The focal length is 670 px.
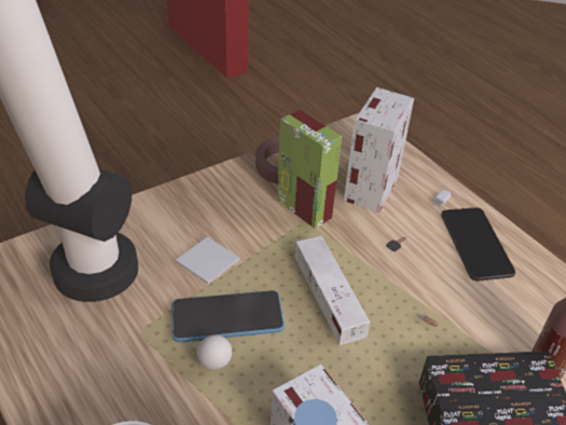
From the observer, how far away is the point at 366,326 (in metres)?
0.879

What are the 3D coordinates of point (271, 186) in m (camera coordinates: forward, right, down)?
(1.128, -0.019, -0.044)

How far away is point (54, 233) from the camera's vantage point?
102.6cm

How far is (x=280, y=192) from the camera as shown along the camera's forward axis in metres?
1.079

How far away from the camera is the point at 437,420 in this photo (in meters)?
0.766

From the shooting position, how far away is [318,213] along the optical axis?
1034 mm

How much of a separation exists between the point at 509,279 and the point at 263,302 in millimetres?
376

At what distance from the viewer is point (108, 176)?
847 mm

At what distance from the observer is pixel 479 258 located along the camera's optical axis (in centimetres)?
100.7

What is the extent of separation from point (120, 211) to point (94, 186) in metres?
0.063

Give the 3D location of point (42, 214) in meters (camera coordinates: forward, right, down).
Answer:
(0.853, -0.294, 0.002)

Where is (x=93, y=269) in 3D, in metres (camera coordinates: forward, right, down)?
(0.919, -0.252, 0.076)

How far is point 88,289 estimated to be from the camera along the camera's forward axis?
2.983 feet

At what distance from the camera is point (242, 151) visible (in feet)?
7.498
